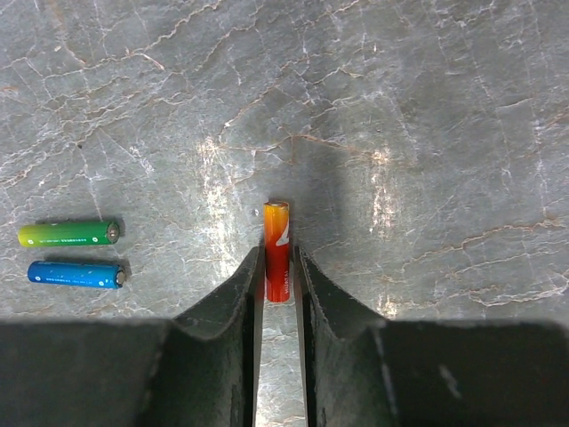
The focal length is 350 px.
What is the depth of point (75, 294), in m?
0.169
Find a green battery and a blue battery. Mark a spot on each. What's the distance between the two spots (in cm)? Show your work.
Green battery: pixel (67, 232), depth ≈ 15.0 cm
Blue battery: pixel (74, 274), depth ≈ 15.5 cm
Gap across the image ≈ 1.9 cm
Depth gap = 15.5 - 15.0 = 0.5 cm
Straight-line distance = sqrt(gap across the image^2 + depth gap^2) = sqrt(1.9^2 + 0.5^2) = 2.0 cm
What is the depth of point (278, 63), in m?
0.133
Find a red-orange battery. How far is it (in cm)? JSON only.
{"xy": [276, 252], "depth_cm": 14.4}
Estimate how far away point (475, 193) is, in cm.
13.8
